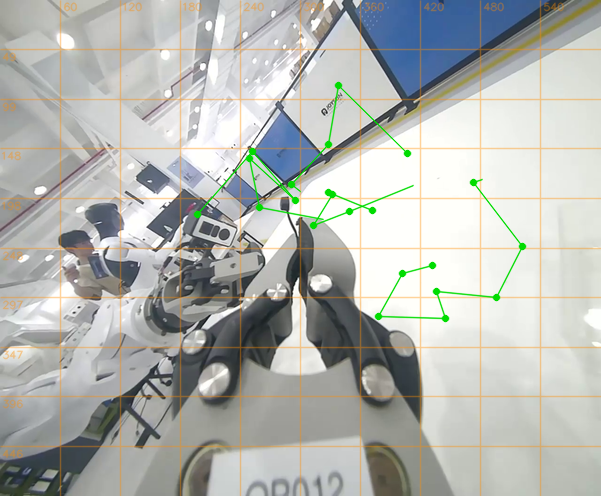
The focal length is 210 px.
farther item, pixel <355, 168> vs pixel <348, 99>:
pixel <348, 99>
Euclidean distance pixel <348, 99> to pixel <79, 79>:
314 cm
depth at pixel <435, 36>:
146 cm
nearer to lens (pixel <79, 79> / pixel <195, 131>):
pixel <79, 79>
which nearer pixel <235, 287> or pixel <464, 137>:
pixel <235, 287>
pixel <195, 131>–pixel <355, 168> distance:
553 cm
